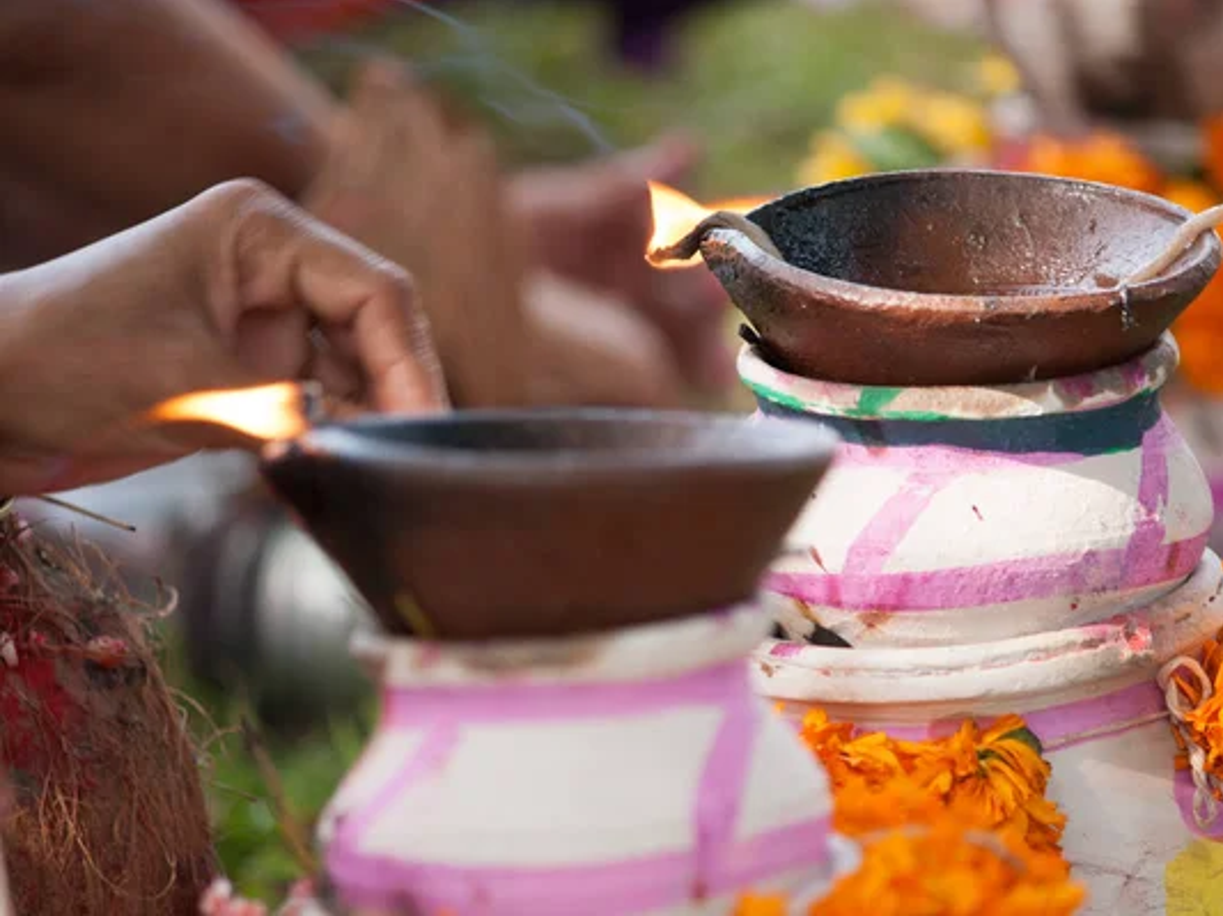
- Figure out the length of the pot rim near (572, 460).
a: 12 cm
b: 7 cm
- a: 12 cm
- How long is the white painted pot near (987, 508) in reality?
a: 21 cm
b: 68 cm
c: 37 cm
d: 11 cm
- d: 11 cm
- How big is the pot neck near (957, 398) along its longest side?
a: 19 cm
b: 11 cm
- b: 11 cm
